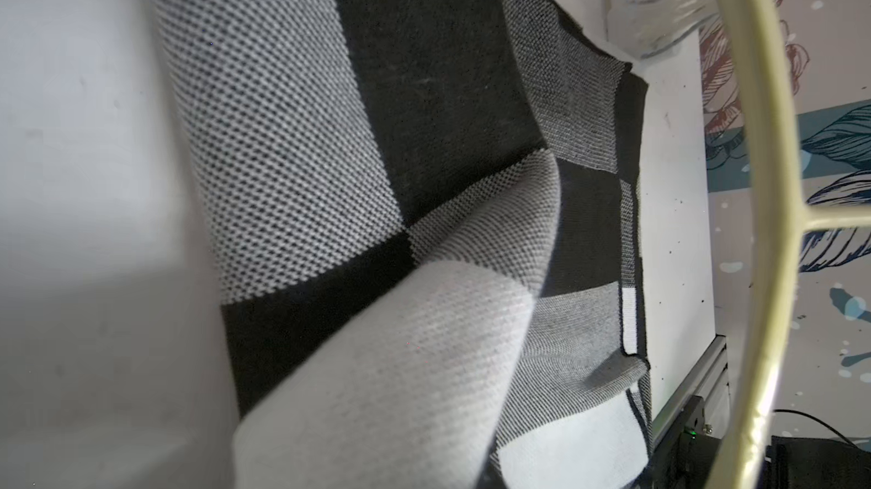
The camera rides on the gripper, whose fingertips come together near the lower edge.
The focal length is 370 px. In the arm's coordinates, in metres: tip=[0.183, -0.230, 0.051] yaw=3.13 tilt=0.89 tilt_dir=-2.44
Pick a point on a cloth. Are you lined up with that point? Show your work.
Cloth: pixel (412, 124)
Spot straight below the gripper: (333, 426)
Offset right in the image ≈ 0.010 m
Offset up in the image ≈ 0.089 m
Image right, in the arm's axes = (cos(yaw), sin(yaw)) = (cos(3.13), sin(3.13)) = (-1.000, 0.012)
Image up, in the arm's axes = (-sin(yaw), cos(yaw)) = (-0.012, -1.000)
Move = offset right × image right + offset up × image up = 0.010 × (-1.000, 0.012) + 0.089 × (-0.012, -1.000) = (-0.011, -0.089) m
Target = tip + move = (0.183, -0.230) + (-0.011, -0.089) = (0.172, -0.319) m
Distance to move = √((-0.011)² + (-0.089)²) = 0.090 m
Lined up (within 0.02 m)? 0.090 ≥ 0.02, so no
